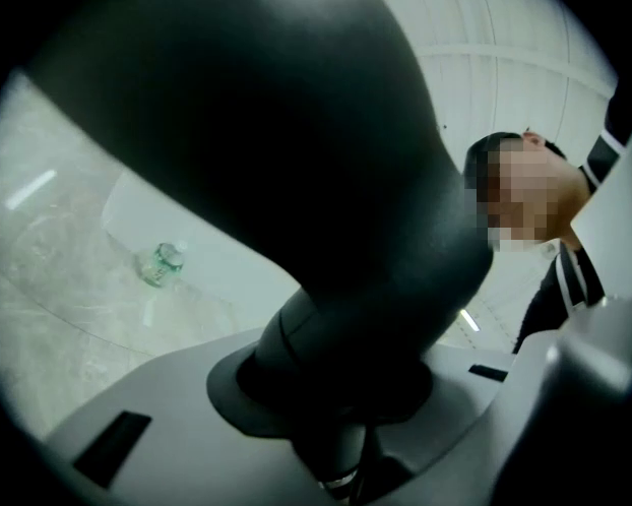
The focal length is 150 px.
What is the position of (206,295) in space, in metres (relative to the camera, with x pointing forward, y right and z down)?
(0.585, -0.479, 0.187)

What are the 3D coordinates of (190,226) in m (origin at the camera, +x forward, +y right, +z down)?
(0.383, -0.375, -0.079)

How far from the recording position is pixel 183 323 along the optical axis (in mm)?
412

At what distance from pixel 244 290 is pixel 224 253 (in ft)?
0.78

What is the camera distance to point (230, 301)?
2.247 feet

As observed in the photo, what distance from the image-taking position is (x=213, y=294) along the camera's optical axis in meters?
0.61

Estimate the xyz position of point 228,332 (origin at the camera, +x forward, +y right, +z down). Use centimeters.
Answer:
(59.0, -39.0, 35.7)

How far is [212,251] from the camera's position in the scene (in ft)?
1.54

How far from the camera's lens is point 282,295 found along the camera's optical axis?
2.625 ft

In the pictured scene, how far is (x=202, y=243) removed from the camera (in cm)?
43.6

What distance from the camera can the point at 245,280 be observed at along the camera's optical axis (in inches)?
24.63

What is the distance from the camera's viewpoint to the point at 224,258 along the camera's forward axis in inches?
19.99

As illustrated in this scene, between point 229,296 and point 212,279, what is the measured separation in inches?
5.52

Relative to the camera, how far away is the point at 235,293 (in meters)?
0.66

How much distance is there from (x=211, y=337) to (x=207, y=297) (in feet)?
0.58
